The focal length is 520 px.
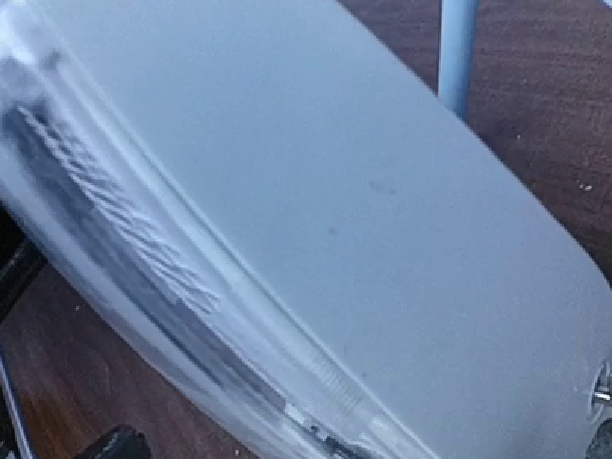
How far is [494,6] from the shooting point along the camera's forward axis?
0.34m

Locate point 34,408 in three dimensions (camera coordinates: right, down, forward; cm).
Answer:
(-21.7, 14.4, 35.6)

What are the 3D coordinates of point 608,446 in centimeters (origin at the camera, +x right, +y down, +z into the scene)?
(5.7, 4.4, 8.2)

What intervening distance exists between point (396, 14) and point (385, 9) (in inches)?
0.77

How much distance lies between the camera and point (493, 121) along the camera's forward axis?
271 mm

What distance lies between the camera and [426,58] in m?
0.34

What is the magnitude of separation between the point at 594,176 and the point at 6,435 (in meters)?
0.44

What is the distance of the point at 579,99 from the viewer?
243 mm

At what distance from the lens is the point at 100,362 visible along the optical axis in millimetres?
340

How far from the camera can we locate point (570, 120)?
0.24 meters

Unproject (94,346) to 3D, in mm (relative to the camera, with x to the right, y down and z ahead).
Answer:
(-158, 88, 357)

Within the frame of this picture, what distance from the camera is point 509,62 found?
29.1 centimetres

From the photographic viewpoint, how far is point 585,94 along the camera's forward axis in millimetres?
243

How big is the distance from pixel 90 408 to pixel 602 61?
15.37 inches

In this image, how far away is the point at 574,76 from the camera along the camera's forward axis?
0.25 meters

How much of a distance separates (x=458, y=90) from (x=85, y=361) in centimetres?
31.4

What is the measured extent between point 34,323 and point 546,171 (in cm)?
44.3

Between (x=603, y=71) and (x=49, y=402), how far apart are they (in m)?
0.44
